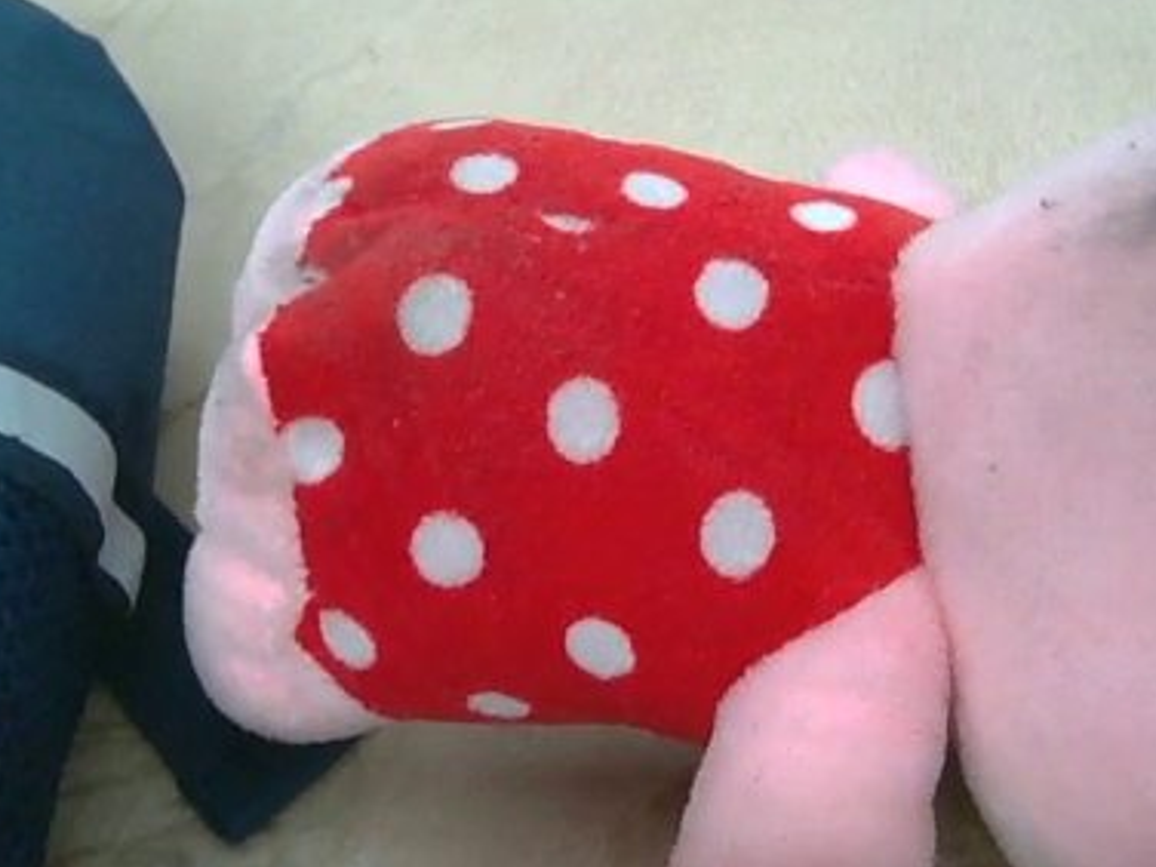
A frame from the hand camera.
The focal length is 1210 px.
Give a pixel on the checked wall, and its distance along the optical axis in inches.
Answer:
not in frame
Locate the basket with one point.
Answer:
not found
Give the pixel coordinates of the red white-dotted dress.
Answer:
(591, 431)
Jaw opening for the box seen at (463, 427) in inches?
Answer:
box not found
